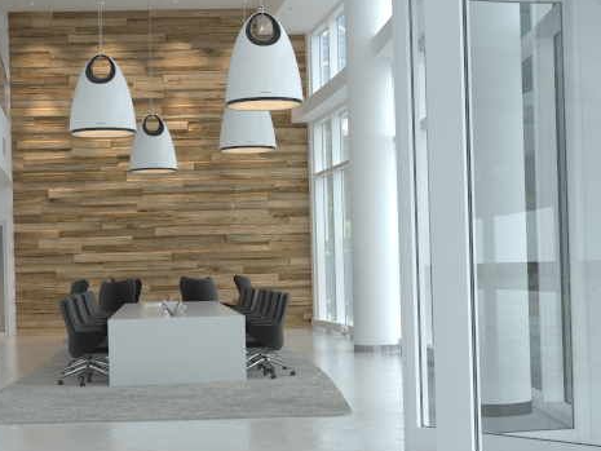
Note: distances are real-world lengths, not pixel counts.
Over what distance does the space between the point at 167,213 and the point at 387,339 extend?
8419 millimetres

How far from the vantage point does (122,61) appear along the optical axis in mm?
23849

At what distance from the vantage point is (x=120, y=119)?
1477cm

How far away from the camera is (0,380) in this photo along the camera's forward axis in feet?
44.6

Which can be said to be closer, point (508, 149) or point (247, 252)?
point (508, 149)

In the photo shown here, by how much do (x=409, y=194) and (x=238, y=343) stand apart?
220 inches

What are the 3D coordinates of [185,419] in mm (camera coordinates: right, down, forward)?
(-965, 1627, 9548)

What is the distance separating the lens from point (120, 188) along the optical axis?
77.8ft

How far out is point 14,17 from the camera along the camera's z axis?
23651 millimetres

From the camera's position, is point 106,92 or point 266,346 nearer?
point 266,346

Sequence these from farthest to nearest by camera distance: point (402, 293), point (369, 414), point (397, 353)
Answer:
point (397, 353), point (369, 414), point (402, 293)

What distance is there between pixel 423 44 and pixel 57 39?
57.7ft

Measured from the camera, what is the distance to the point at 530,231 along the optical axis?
4.23 meters

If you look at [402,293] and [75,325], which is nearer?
[402,293]

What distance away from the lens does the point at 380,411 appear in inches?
386

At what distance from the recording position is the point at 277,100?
12540 millimetres

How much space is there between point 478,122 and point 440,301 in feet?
2.31

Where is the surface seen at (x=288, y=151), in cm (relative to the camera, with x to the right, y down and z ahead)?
(-25, -154, 2404)

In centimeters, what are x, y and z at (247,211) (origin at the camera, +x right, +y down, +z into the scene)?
(-111, -29, 2394)

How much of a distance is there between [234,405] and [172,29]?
48.7 ft

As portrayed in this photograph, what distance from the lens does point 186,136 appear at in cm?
2389

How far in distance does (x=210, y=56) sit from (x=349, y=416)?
15.6m

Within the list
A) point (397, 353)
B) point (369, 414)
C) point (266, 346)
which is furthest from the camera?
point (397, 353)
